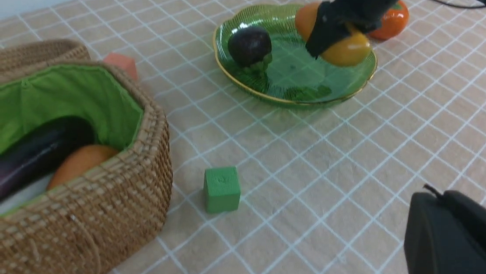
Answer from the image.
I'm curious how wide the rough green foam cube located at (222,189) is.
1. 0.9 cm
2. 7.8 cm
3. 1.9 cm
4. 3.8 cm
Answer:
4
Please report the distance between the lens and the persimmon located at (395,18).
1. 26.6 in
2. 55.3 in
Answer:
1
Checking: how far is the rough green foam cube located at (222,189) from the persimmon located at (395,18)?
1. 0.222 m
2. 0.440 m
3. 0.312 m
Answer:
2
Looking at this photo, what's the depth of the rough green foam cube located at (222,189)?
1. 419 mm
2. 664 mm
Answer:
1
